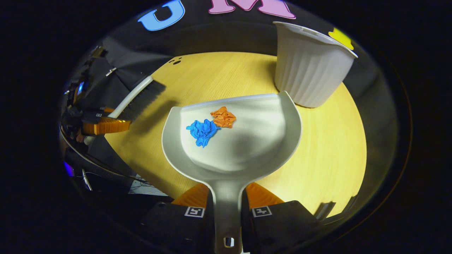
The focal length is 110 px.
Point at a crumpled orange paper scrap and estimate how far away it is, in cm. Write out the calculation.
Location: (223, 118)
Opposite edges: (216, 125), (229, 111)
Span in the image = sqrt((229 - 216)^2 + (125 - 111)^2) = 19 px
Real span ≈ 3.3 cm
Distance = focal length * real span / span in the image = 110 * 3.3 / 19 = 19.1 cm
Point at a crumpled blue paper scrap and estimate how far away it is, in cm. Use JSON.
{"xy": [203, 131], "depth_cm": 18.3}
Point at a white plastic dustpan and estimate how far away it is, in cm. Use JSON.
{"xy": [247, 147], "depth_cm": 15.6}
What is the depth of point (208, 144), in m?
0.174
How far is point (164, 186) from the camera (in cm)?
20.2
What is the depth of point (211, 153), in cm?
16.5
